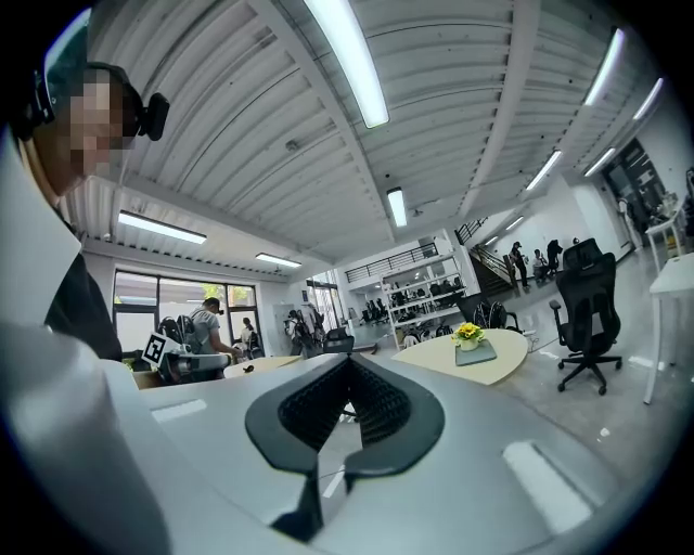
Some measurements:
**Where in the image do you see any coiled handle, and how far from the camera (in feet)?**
no coiled handle visible

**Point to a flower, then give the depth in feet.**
column 467, row 331, 2.9 feet

